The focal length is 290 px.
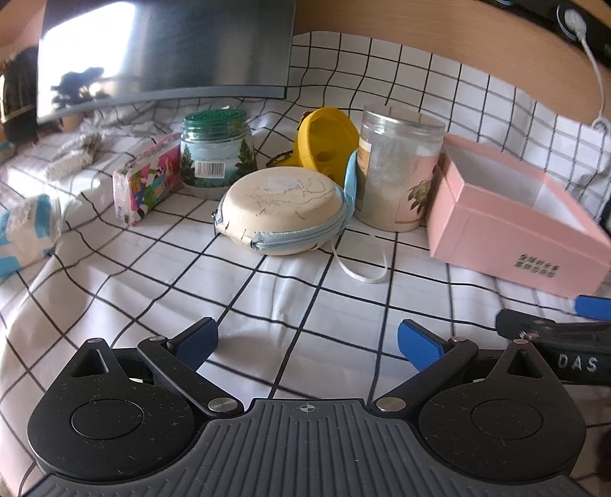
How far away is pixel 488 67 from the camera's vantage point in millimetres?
298

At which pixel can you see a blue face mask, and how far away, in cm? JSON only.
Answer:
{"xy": [350, 180], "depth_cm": 23.2}

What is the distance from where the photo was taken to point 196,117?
0.809 feet

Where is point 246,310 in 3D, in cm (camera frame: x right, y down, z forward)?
(-3.6, 3.4, 16.9)

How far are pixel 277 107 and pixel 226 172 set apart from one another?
0.629 ft

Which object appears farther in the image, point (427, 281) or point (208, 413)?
point (427, 281)

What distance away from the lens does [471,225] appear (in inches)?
7.47

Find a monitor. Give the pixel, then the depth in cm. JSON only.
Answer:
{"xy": [164, 50], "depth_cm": 30.7}

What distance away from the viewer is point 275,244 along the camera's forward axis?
197 millimetres

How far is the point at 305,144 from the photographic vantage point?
0.257 m

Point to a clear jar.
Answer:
[397,172]

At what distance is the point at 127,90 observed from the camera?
13.76 inches

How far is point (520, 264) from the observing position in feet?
0.624

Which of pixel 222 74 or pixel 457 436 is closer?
pixel 457 436

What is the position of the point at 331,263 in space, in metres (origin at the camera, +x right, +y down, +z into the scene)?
(0.018, 0.007, 0.206)

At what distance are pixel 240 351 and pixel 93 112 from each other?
61.8 cm

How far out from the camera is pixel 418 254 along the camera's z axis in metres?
0.219

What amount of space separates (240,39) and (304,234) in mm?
274

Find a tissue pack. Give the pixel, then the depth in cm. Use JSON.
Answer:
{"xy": [147, 184], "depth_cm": 23.5}

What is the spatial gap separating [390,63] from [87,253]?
1.477 ft

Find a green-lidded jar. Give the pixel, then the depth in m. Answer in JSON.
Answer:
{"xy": [216, 153], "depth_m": 0.250}

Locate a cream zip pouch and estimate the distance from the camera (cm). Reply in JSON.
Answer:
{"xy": [281, 208], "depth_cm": 19.5}

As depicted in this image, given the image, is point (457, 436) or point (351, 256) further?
point (351, 256)
